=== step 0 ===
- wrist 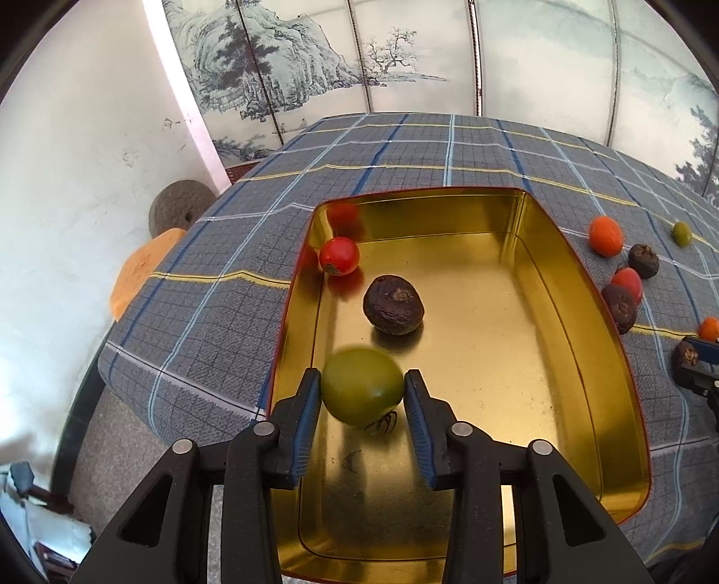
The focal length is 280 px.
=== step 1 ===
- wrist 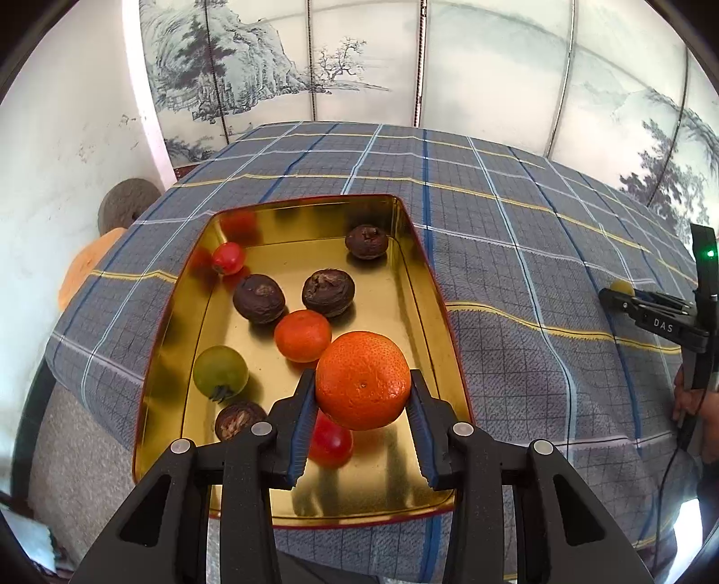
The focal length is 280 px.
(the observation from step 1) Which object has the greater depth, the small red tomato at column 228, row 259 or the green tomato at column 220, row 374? That would be the small red tomato.
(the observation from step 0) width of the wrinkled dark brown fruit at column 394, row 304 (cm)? Around 3.9cm across.
